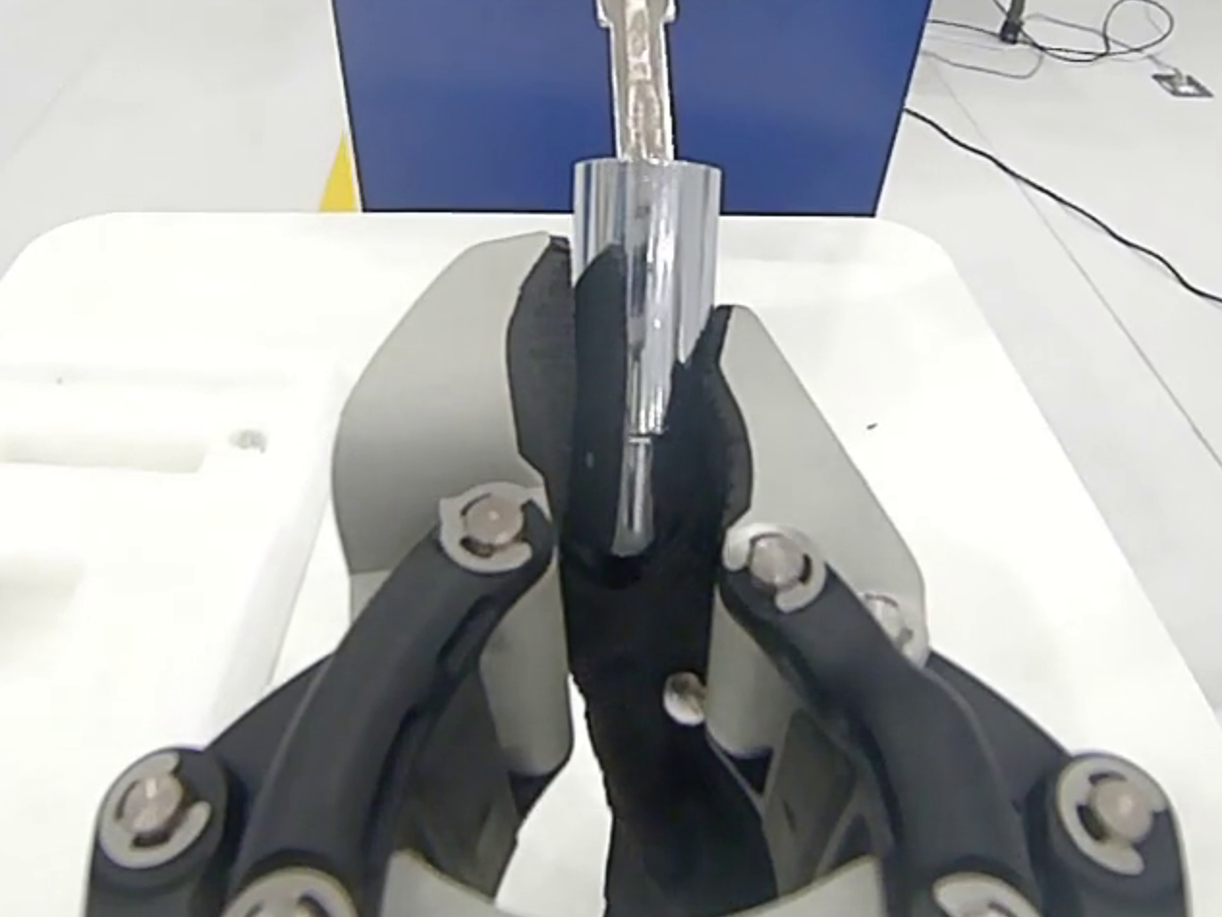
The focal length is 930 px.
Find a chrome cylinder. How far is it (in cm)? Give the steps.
Location: (651, 211)
Opposite edges: (634, 553), (647, 162)
Size in pixels = sqrt((647 - 634)**2 + (553 - 162)**2) = 391 px
Actual size ~ 4.7 cm
Distance = focal length * actual size / size in pixels = 930 * 4.7 / 391 = 11.2 cm
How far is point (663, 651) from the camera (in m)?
0.107
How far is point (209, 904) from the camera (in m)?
0.066
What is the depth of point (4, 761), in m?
0.298
